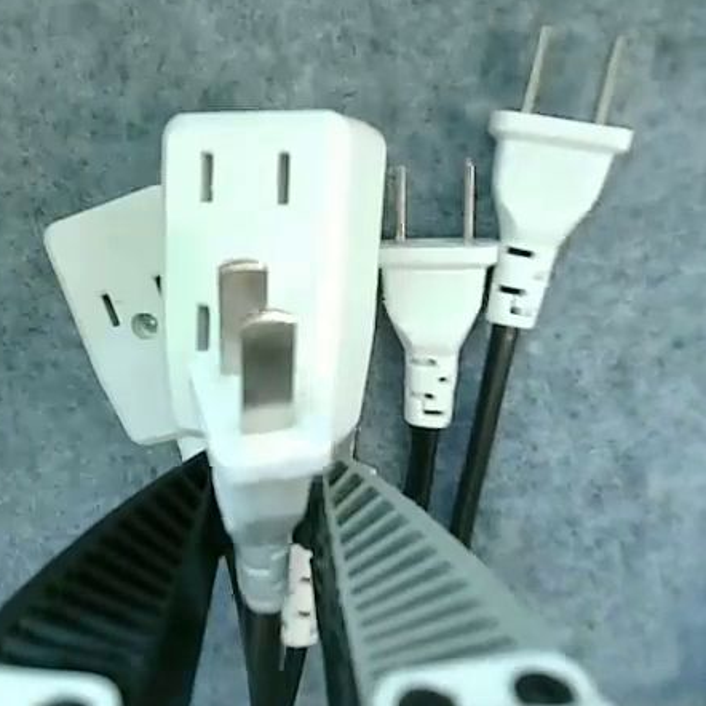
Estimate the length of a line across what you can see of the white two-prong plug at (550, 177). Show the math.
Real span ≈ 2.0 cm
Edge pixels: (496, 148), (595, 201)
Apparent span = √((595 - 496)² + (201 - 148)²) = 112 px
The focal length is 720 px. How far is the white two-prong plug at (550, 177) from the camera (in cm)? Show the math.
Distance from the camera = focal length · real span / apparent span = 720 · 2.0 / 112 = 12.9 cm
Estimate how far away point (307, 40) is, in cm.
14.4
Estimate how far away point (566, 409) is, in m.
0.15
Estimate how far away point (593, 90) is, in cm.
14.1
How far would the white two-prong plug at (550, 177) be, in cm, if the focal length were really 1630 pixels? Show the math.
Distance from the camera = focal length · real span / apparent span = 1630 · 2.0 / 112 = 29.1 cm
